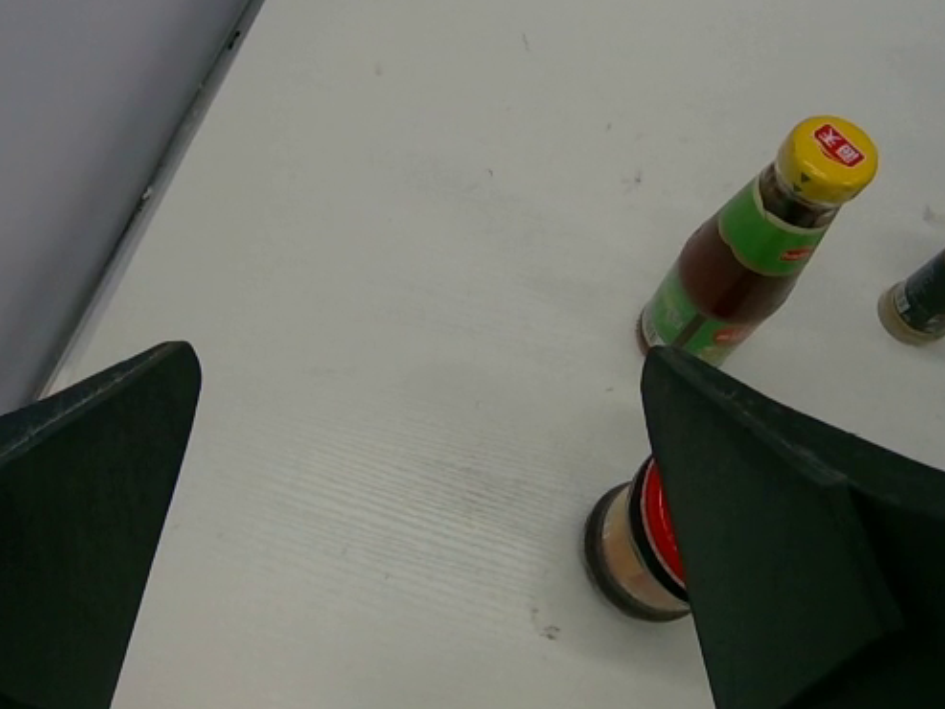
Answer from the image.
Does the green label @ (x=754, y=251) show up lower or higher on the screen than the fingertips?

Higher.

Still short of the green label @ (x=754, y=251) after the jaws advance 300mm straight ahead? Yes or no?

No.

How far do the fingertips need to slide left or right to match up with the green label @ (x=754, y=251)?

Right by 129mm.

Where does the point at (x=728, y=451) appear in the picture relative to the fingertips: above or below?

Below.

